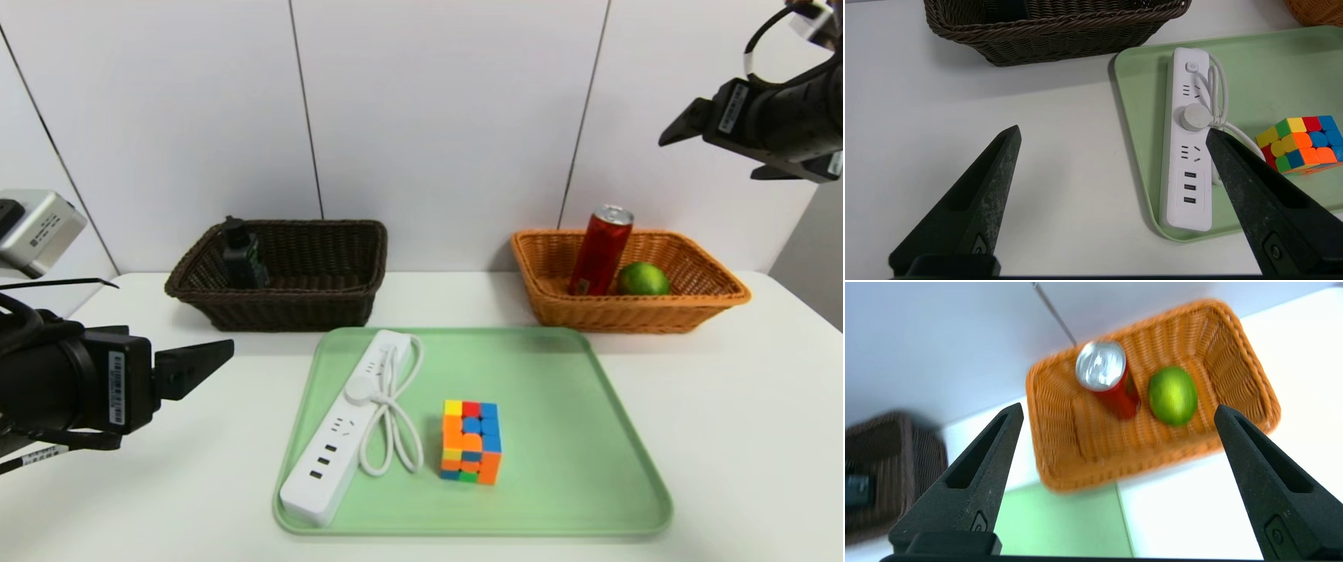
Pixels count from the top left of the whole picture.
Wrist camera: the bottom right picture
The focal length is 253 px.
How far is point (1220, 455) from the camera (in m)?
0.357
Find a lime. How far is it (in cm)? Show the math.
Pixel: (1172, 395)
Endpoints: (1169, 366), (1177, 426)
Apparent size = √((1177 - 1169)² + (426 - 366)²) = 61 px
True size ≈ 8.0 cm
Depth = focal length × true size / apparent size = 253 × 8.0 / 61 = 33.2 cm
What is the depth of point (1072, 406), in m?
0.432
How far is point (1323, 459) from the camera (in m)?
0.320
